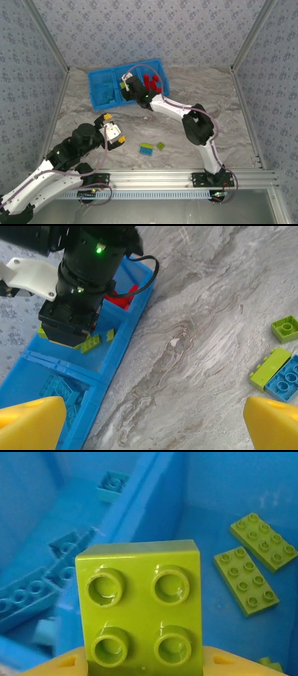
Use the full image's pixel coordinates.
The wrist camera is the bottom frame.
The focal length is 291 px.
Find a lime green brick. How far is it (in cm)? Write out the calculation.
Position in the image: (140, 620)
Edges: (83, 638), (202, 635)
Size in the image = sqrt((202 - 83)^2 + (638 - 635)^2) = 119 px
Actual size ≈ 3.0 cm
Distance from the camera = focal length * actual size / size in the image = 291 * 3.0 / 119 = 7.3 cm
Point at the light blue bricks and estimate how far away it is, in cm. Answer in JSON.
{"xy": [23, 594], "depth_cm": 25.8}
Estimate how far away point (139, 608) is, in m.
0.07
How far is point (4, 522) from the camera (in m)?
0.28
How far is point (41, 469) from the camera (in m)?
0.31
